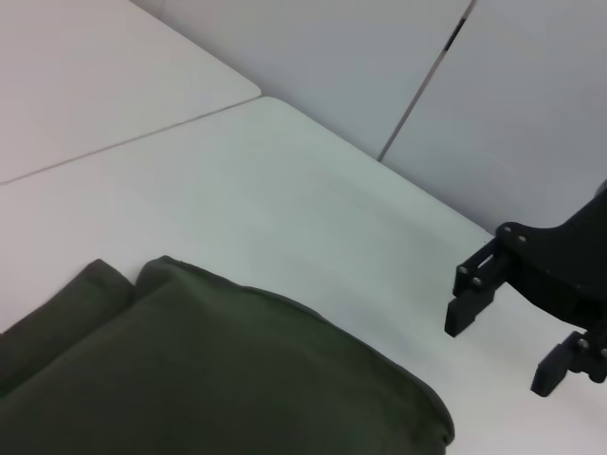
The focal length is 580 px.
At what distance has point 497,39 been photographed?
26.17 inches

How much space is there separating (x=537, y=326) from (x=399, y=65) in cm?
34.9

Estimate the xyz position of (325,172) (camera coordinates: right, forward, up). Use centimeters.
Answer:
(3.3, 67.6, 6.8)

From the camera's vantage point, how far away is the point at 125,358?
30.3 cm

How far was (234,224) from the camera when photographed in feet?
1.682

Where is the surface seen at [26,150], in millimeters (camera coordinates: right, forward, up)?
(-217, 468, 65)

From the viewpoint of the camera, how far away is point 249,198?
559 millimetres

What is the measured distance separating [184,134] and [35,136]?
0.506ft

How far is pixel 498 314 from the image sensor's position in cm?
59.0

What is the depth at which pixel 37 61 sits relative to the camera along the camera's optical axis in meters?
0.586

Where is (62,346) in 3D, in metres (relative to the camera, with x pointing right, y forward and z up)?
(-0.136, 0.338, -0.067)

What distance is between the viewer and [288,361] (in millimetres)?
339

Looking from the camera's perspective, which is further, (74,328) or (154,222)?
(154,222)

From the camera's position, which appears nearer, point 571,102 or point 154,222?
point 154,222

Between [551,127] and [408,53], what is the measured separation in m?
0.190

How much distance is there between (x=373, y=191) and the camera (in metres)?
0.693

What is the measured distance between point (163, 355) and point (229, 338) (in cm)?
4.0

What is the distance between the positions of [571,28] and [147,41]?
1.654 feet

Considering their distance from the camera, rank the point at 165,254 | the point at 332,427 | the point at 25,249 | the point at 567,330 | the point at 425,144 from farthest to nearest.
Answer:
1. the point at 425,144
2. the point at 567,330
3. the point at 165,254
4. the point at 25,249
5. the point at 332,427

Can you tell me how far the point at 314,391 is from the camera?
12.97 inches

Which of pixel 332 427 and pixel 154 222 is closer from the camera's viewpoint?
pixel 332 427

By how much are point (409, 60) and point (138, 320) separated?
51.9cm

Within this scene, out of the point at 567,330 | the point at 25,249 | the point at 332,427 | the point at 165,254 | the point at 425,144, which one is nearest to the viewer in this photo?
the point at 332,427
